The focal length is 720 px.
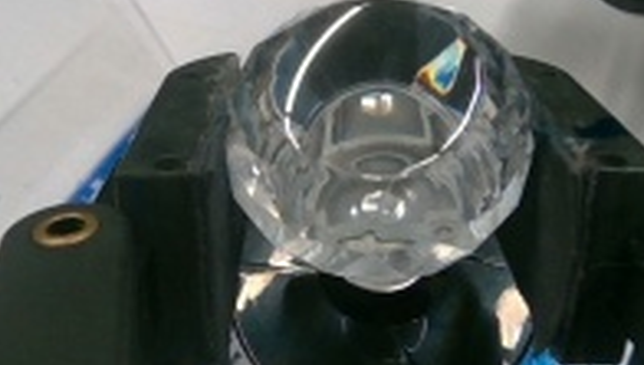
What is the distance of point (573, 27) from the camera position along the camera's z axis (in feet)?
1.135

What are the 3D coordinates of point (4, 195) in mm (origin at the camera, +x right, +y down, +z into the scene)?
(-133, 5, 299)

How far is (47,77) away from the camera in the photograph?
290mm

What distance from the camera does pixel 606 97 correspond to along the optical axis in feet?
1.033

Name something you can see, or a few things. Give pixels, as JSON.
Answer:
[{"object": "clear faceted crystal knob", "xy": [382, 139]}]

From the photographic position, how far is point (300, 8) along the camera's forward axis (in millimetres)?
371

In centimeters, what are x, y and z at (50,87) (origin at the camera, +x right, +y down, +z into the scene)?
(-11.2, -4.0, 29.4)

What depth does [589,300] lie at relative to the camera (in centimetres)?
7.2

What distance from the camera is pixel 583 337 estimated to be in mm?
74

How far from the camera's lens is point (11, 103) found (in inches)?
11.15

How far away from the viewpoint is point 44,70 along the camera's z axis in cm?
28.6
